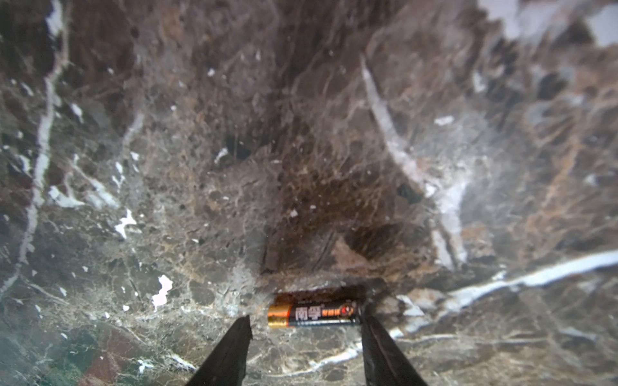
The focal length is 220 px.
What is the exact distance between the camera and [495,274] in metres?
0.08

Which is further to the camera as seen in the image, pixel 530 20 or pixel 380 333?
pixel 380 333

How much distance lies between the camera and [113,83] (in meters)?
0.08

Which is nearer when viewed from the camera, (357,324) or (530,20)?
(530,20)

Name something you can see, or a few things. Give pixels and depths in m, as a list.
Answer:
- battery (314, 314): 0.094 m

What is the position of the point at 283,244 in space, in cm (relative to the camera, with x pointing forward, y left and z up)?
(9.2, 1.0, -1.8)

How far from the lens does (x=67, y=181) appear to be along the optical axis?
4.18 inches

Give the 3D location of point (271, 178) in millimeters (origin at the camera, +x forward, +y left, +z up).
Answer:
(81, 13, 7)

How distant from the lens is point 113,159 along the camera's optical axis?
0.308 ft

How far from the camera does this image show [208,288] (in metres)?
0.12

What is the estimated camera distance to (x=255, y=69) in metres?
0.07

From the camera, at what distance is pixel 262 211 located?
0.09 meters

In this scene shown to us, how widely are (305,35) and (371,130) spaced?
0.102 feet

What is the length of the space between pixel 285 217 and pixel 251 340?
0.08 meters

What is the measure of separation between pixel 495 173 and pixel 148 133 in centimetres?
12.0

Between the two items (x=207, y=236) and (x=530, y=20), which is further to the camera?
(x=207, y=236)

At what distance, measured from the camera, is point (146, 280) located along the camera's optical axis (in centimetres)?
12.6

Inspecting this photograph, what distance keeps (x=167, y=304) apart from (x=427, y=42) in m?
0.17
